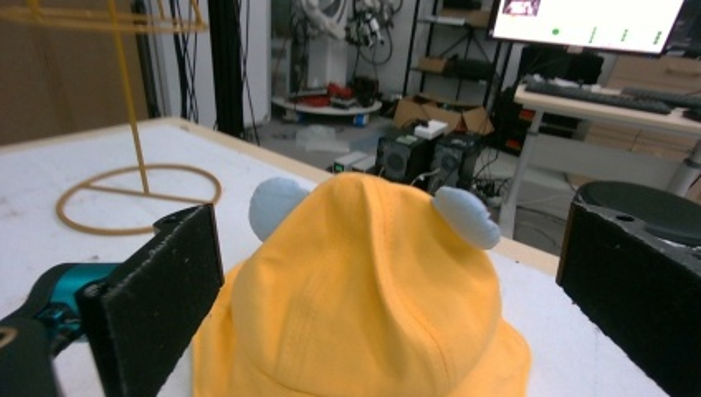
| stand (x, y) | column 143, row 174 |
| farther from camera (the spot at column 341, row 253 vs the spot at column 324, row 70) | spot at column 324, row 70 |
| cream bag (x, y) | cream bag not found |
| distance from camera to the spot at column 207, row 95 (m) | 1.96 |
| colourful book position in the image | can't see any colourful book |
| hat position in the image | column 356, row 305 |
